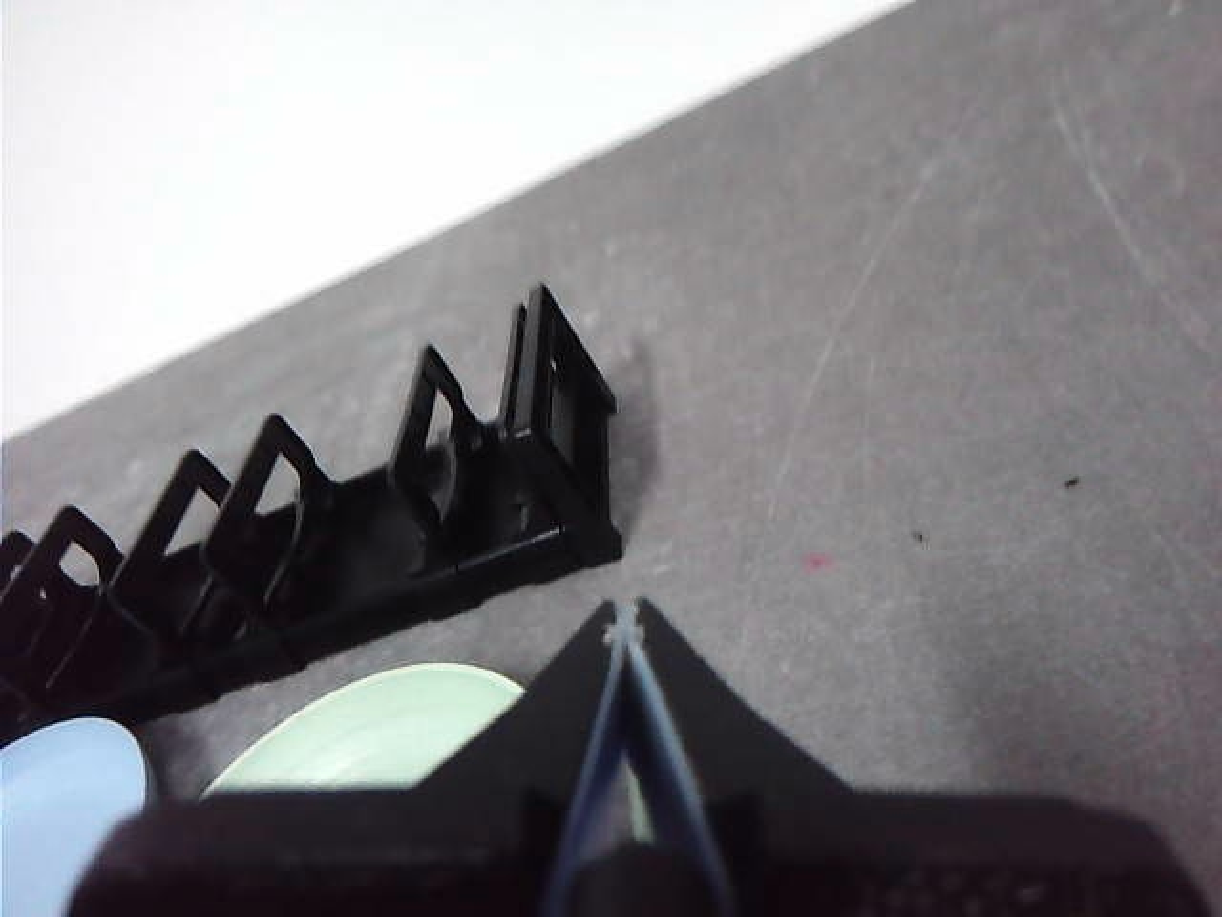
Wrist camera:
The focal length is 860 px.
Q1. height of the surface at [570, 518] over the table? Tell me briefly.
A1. Measured up from the table, the surface at [570, 518] is at 2.8 centimetres.

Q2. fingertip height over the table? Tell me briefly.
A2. To bring its tips level with the table, the hand must descend 14.9 centimetres.

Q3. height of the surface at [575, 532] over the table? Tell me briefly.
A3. Relative to the table, the height of the surface at [575, 532] is 2.0 centimetres.

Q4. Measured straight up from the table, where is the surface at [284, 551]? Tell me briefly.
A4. Relative to the table, the height of the surface at [284, 551] is 3.0 centimetres.

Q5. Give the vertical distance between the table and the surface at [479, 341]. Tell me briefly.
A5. Measured up from the table, the surface at [479, 341] is at 0.0 centimetres.

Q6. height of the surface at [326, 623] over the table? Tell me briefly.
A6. The surface at [326, 623] is 1.8 centimetres above the table.

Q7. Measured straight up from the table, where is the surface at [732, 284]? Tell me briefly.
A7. The surface at [732, 284] is 0.0 centimetres above the table.

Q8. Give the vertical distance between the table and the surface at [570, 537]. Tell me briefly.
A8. Measured up from the table, the surface at [570, 537] is at 1.8 centimetres.

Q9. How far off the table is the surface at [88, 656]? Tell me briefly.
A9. Measured up from the table, the surface at [88, 656] is at 1.8 centimetres.

